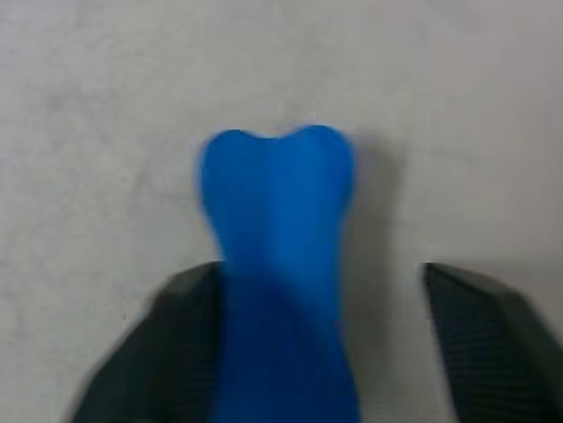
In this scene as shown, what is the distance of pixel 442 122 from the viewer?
122 mm

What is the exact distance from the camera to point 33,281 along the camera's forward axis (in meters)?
0.118

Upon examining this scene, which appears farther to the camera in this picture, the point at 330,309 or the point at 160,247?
the point at 160,247

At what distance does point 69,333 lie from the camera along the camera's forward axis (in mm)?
114

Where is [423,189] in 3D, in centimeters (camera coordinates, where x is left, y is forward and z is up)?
(-3.5, 11.7, 0.5)

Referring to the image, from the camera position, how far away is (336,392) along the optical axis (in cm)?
8.9

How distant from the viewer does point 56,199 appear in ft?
0.403

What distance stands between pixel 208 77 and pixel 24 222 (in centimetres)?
6.3

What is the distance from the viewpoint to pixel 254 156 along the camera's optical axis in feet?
0.345

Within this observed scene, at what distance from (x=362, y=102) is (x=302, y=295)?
57mm

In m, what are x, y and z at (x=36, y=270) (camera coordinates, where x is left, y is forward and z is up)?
(0.063, 0.118, -0.015)

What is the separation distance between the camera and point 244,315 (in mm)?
99

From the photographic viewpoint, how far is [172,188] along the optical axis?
0.402 feet

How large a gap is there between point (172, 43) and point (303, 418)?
0.104m

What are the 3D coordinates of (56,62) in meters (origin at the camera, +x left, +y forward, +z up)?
(0.064, 0.133, 0.043)

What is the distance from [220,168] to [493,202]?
67 mm

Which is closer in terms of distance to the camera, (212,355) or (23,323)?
(212,355)

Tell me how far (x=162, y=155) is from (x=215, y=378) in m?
0.061

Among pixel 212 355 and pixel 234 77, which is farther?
pixel 234 77

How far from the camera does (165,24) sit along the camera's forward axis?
0.134 metres

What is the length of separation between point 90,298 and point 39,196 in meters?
0.032
